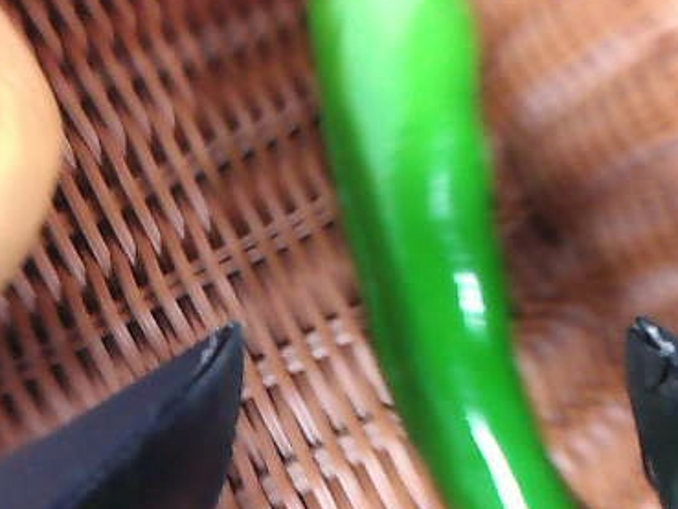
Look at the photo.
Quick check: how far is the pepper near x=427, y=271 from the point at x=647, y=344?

1.6 in

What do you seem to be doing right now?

I seem to be positioning my open gripper around a long green pepper, either to pick it up or having just let it go.

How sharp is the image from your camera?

It is fairly blurry, especially towards the top and right, though some of the weave is clearer.

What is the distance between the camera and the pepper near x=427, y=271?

5.6 in

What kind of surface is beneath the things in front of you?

Brown woven wicker

